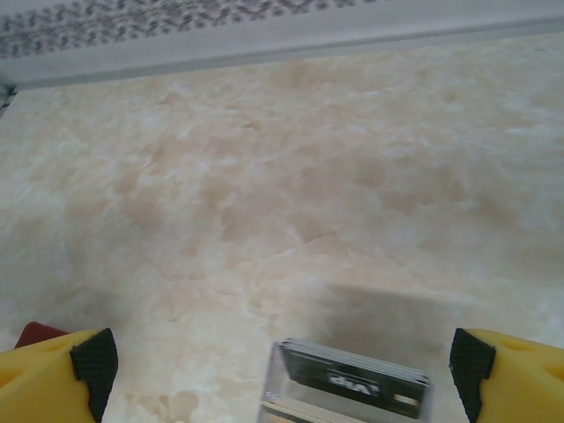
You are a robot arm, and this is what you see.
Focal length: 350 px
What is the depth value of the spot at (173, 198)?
41.2 centimeters.

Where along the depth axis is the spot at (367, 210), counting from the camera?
33.5 centimeters.

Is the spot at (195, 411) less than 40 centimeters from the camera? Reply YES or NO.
YES.

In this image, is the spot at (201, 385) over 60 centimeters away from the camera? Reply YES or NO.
NO.

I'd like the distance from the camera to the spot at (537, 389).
6.4 centimeters.

